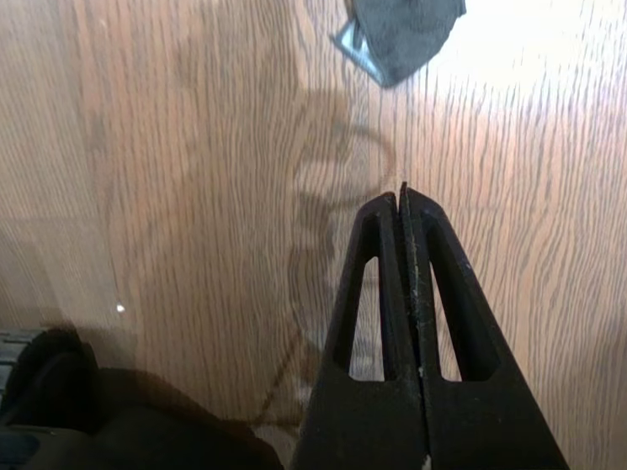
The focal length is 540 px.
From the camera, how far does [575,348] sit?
50.9cm

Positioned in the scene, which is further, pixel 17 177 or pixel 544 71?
pixel 17 177

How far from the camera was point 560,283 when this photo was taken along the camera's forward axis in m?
0.487

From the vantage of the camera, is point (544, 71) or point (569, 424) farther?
point (569, 424)

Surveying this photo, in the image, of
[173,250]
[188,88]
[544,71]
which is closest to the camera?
[544,71]

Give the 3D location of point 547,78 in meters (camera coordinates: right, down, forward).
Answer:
(0.190, -0.129, 0.427)

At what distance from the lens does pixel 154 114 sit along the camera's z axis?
1.572 ft

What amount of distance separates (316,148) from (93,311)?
279mm

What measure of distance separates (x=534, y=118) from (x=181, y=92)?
0.981 feet

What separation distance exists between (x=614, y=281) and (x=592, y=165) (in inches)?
4.51

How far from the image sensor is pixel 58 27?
0.461 m

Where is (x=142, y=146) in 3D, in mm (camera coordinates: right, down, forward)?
(-150, -79, 490)

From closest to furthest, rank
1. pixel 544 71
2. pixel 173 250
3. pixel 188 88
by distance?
1. pixel 544 71
2. pixel 188 88
3. pixel 173 250

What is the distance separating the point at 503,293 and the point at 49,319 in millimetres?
448

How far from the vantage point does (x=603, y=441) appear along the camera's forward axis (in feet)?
1.781

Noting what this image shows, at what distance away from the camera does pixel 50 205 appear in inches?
20.45

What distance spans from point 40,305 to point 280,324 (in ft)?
0.786

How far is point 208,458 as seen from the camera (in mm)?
515

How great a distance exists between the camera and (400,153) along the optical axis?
46.8 cm

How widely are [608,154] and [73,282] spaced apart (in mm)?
506

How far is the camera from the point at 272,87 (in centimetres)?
46.0

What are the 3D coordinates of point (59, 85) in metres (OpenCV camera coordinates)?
(-0.217, -0.129, 0.479)

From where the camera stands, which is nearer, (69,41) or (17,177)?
(69,41)
